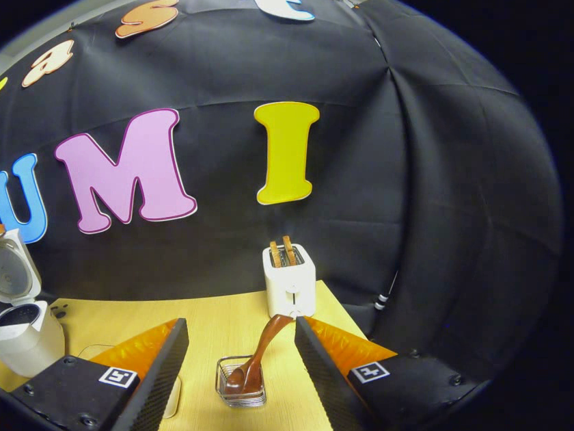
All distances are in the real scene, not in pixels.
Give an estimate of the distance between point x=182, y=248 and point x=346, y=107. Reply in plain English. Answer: distance from point x=182, y=248 to point x=346, y=107 is roughly 24.3 in
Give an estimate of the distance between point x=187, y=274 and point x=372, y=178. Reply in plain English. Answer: distance from point x=187, y=274 to point x=372, y=178 is roughly 24.3 in
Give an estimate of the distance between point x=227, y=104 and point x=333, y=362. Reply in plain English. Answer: distance from point x=227, y=104 to point x=333, y=362 is roughly 20.9 in
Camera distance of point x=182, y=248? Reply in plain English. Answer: Point x=182, y=248 is at a depth of 20.7 in.
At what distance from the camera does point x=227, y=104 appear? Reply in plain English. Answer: The z-distance from the camera to point x=227, y=104 is 16.9 in.
